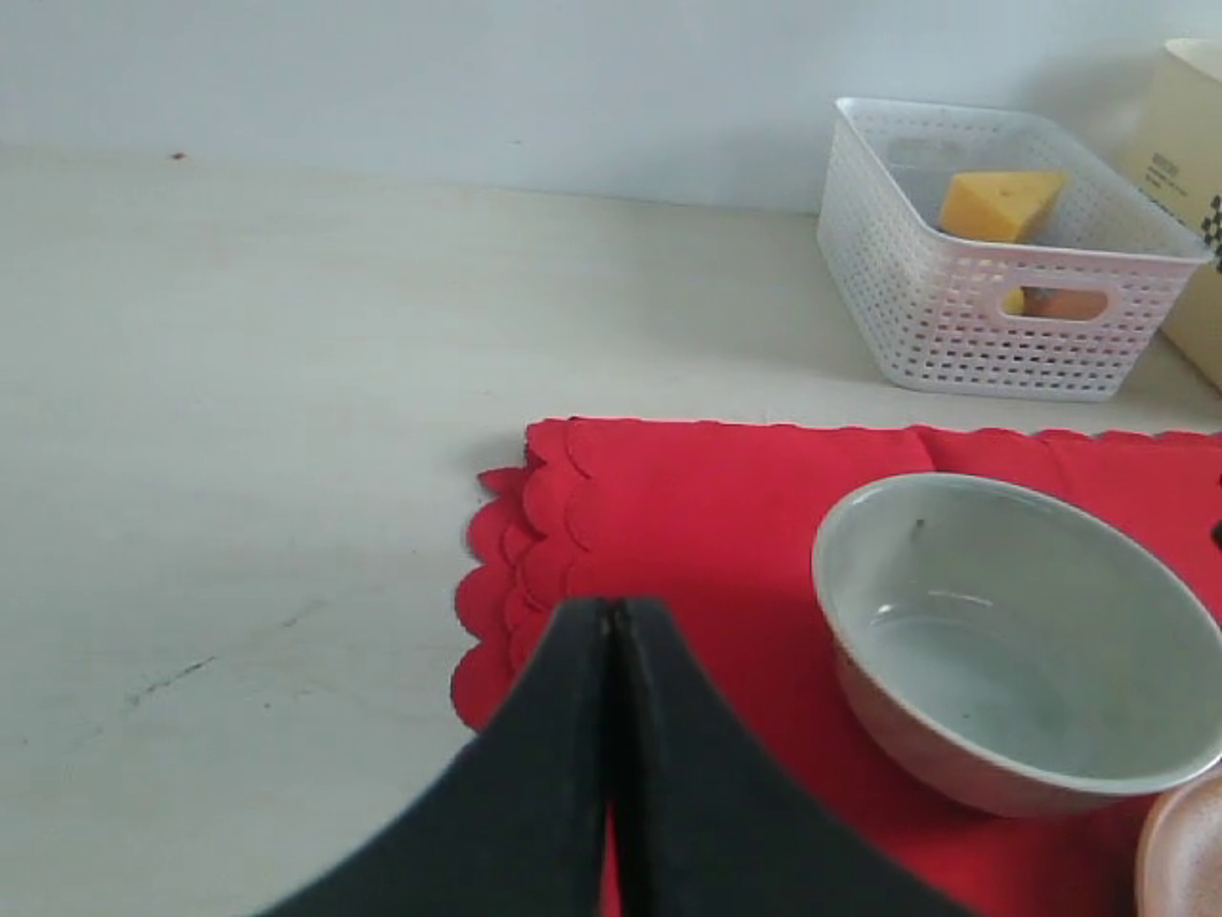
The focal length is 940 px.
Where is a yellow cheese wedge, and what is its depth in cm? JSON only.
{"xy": [1003, 201], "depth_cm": 51.5}
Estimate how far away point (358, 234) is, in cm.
58.0
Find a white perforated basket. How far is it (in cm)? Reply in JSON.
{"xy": [993, 287], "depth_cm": 45.7}
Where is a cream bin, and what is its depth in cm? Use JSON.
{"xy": [1194, 172], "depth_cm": 54.2}
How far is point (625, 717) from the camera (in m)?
0.09
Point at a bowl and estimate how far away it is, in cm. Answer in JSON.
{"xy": [1012, 640], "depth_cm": 35.0}
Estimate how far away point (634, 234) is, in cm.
62.4
